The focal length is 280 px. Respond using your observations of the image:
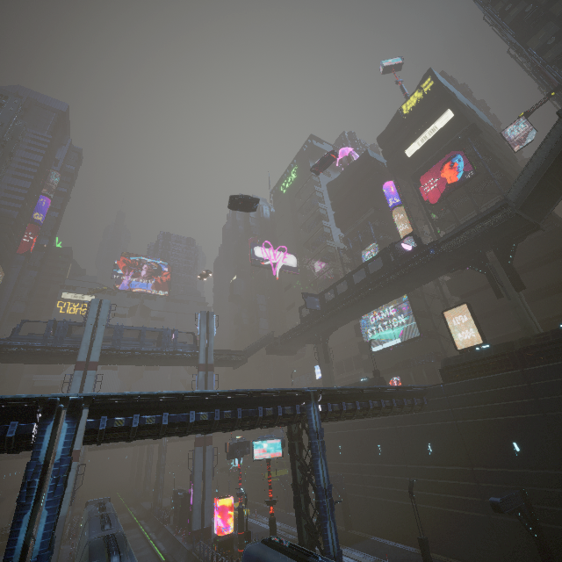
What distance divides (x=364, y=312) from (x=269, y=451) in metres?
22.3

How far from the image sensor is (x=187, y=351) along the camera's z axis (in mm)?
39938

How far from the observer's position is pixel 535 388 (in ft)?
61.9

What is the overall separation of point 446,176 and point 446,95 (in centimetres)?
1425

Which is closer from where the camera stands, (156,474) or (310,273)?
(156,474)

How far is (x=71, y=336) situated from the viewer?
38.3 metres

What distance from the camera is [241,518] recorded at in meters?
26.2

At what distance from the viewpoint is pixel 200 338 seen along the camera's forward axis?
135 ft

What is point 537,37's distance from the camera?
1219 inches

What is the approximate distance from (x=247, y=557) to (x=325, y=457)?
6.35m

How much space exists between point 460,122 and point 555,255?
22355 millimetres

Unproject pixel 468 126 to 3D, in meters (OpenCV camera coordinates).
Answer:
(24.37, -20.15, 36.53)

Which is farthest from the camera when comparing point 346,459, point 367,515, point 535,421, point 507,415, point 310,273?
point 310,273

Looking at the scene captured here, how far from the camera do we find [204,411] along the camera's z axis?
621 inches

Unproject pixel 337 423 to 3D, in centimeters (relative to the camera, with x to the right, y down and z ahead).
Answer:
(679, 1711, 3369)

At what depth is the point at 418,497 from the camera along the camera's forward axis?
24.2m

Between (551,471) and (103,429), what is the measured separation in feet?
85.2

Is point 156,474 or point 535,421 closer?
point 535,421

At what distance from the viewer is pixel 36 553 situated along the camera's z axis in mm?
10234

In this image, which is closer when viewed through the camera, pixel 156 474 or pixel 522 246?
pixel 522 246

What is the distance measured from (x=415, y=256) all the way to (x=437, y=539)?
24.0 m

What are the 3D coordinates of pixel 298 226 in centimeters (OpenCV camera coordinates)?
(484, -1553, 7950)

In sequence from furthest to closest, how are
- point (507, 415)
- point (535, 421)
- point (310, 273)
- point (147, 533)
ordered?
point (310, 273)
point (147, 533)
point (507, 415)
point (535, 421)
